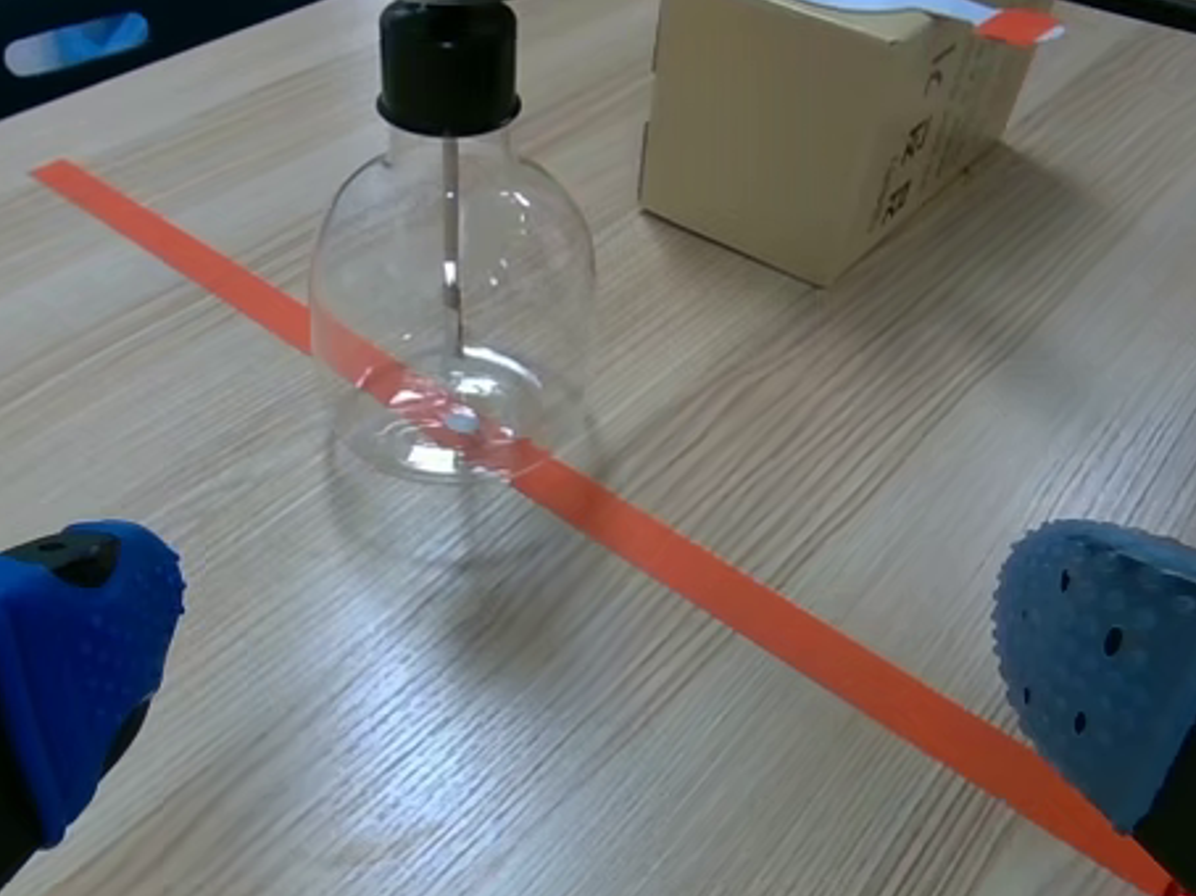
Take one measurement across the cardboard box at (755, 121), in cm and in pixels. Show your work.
True span ≈ 13.1 cm
Endpoints: (643, 205), (906, 11)
Span in the image = √((906 − 643)² + (205 − 11)²) = 327 px
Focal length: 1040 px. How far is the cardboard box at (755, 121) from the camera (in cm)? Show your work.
Distance from the camera = focal length × true span / span in the image = 1040 × 13.1 / 327 = 41.7 cm
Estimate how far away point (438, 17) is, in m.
0.260
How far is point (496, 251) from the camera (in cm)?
29.9
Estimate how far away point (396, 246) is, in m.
0.296
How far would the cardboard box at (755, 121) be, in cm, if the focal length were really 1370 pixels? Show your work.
Distance from the camera = focal length × true span / span in the image = 1370 × 13.1 / 327 = 54.9 cm
